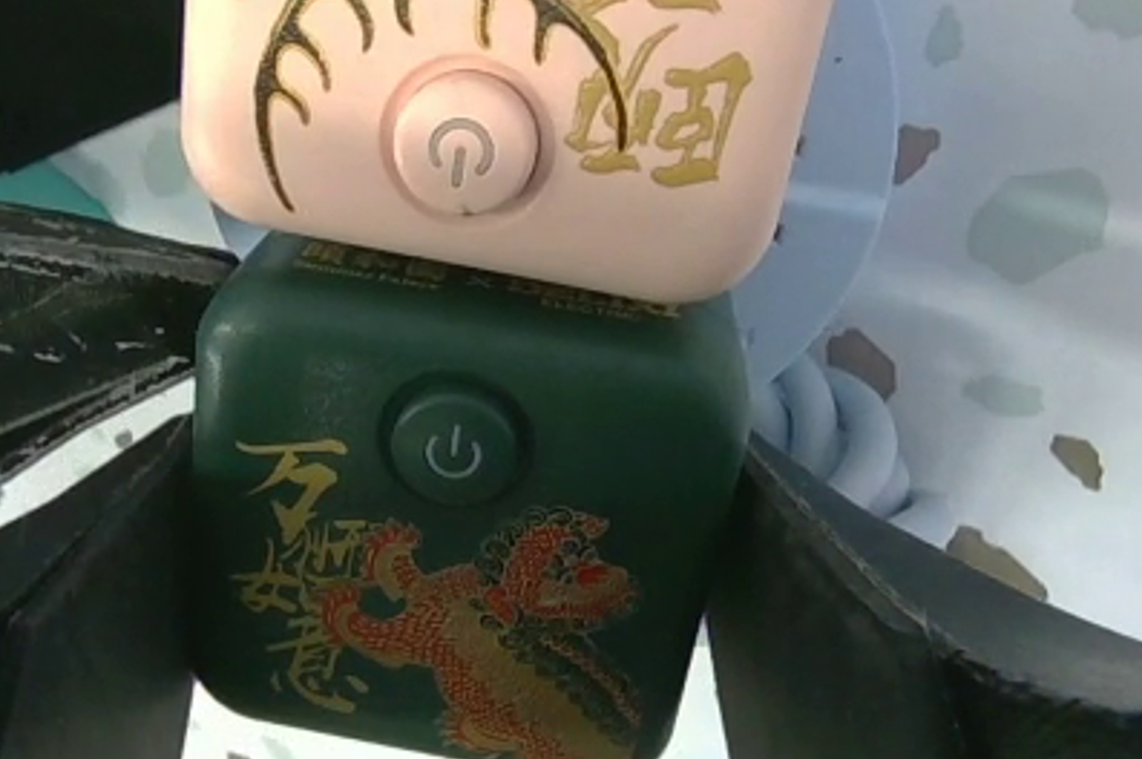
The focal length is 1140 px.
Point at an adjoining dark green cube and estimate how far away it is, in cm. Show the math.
Location: (464, 475)
Opposite edges: (198, 476), (716, 548)
Span in the image = √((716 − 198)² + (548 − 476)²) = 523 px
True span ≈ 5.3 cm
Depth = focal length × true span ÷ span in the image = 1140 × 5.3 ÷ 523 = 11.6 cm
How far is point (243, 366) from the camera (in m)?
0.11
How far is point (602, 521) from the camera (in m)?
0.11
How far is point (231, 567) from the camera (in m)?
0.12
